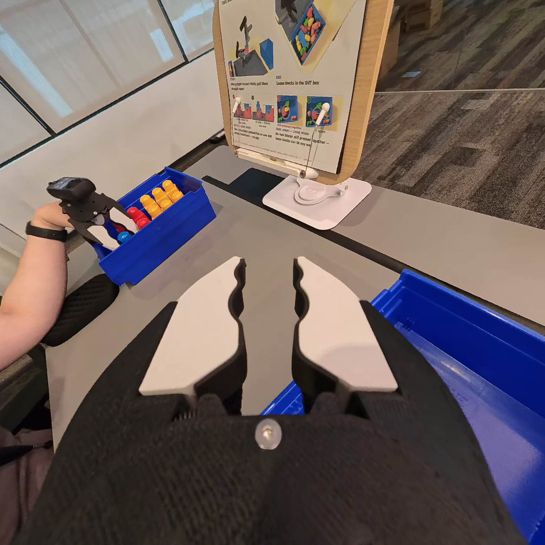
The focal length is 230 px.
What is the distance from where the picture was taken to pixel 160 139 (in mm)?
2641

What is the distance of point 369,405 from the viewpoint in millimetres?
59

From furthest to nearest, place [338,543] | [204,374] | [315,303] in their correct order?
[315,303] > [204,374] > [338,543]

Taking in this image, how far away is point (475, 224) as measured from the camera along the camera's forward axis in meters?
0.384

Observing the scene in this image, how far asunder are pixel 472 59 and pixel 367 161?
1.834 m

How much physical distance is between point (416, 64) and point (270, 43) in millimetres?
3434

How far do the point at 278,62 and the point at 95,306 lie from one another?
587 millimetres

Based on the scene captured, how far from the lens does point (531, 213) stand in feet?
3.707

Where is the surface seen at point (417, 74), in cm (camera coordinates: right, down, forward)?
(151.8, -207.0, 243.6)

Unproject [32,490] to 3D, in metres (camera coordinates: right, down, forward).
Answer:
(-0.373, 0.339, 0.354)

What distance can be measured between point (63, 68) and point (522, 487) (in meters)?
3.365

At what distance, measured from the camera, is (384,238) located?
1.376 ft

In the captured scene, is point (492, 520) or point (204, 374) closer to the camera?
point (492, 520)

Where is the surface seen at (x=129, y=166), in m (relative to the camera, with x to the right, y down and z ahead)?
(-1.596, -1.174, 2.561)

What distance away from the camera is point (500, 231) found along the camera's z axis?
0.363 metres

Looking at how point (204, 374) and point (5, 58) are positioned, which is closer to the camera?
point (204, 374)

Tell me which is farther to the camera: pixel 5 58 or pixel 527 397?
pixel 5 58

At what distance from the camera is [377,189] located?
0.501 m

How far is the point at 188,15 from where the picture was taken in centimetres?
237.7

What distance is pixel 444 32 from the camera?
2.944 metres

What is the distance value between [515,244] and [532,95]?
7.748 feet

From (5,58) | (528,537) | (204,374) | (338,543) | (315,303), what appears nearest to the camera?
(338,543)
